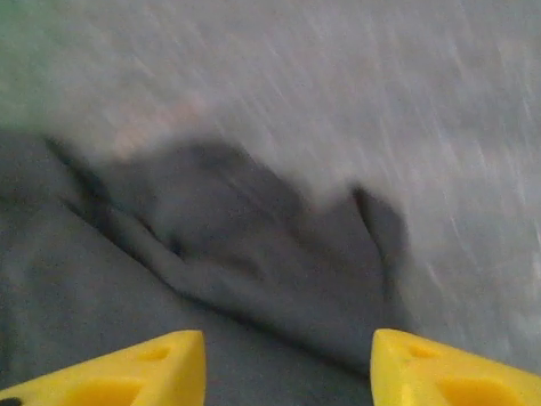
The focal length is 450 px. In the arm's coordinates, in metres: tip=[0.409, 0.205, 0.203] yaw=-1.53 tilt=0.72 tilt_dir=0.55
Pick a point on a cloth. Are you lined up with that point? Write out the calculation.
Cloth: pixel (58, 262)
Where the gripper would land, going straight down: (411, 287)
Gap right in the picture ~ -0.215 m
Gap up in the picture ~ 0.014 m
Picture right, in the arm's axes = (cos(yaw), sin(yaw)) = (cos(-1.53), sin(-1.53)) = (0.041, -0.999)
Picture up, in the arm's axes = (-sin(yaw), cos(yaw)) = (0.999, 0.041)
Move = gap right * picture right + gap up * picture up = -0.215 * (0.041, -0.999) + 0.014 * (0.999, 0.041) = (0.005, 0.215) m
Target = tip + move = (0.409, 0.205) + (0.005, 0.215) = (0.414, 0.420) m
Length of the move = sqrt(0.005**2 + 0.215**2) = 0.215 m
Lined up (within 0.02 m)? 0.215 >= 0.02, so no
